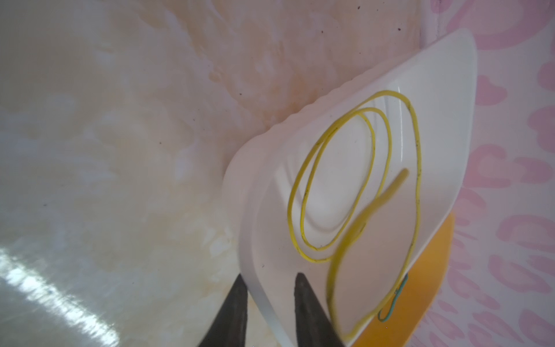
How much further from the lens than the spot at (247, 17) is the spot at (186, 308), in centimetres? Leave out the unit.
2.6

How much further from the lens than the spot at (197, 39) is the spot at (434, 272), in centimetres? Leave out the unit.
17.6

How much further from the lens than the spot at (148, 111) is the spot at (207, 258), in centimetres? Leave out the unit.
4.0

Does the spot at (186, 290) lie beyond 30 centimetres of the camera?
no

